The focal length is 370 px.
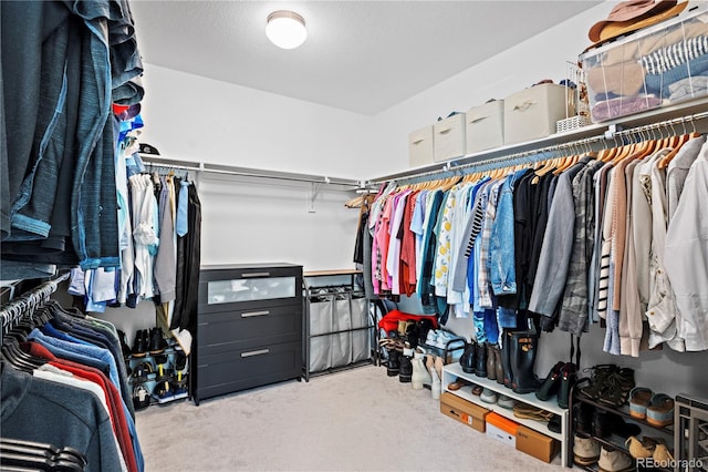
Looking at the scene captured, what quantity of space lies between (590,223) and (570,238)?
11 centimetres

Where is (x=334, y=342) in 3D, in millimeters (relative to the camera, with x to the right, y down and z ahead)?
(-180, 991, 3424)

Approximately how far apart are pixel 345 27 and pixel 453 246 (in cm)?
162

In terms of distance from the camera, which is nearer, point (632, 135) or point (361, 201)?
point (632, 135)

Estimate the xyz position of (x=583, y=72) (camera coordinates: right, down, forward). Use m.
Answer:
(1.19, -0.85, 1.92)

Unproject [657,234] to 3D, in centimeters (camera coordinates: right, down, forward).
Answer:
(121, -1, 147)

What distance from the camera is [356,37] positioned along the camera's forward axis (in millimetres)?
2590

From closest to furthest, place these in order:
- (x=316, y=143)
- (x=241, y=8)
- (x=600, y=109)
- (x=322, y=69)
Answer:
(x=600, y=109)
(x=241, y=8)
(x=322, y=69)
(x=316, y=143)

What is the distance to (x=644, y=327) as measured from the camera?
1535mm

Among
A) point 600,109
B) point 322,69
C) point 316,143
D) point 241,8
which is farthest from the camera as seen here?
point 316,143

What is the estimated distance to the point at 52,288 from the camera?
140 cm

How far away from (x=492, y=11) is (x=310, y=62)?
4.55 feet

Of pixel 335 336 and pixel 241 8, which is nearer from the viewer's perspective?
pixel 241 8

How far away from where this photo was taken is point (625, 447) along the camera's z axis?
71.1 inches

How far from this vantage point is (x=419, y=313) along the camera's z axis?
144 inches

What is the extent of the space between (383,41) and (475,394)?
8.39 feet

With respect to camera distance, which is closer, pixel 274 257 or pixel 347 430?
pixel 347 430

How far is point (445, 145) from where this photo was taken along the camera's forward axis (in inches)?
107

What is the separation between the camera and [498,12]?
7.63 ft

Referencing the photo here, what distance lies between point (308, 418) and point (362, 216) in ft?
5.48

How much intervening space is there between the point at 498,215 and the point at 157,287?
2286 millimetres

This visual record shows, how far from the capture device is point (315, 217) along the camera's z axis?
3852mm

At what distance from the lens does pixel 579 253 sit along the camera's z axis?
1.68 m
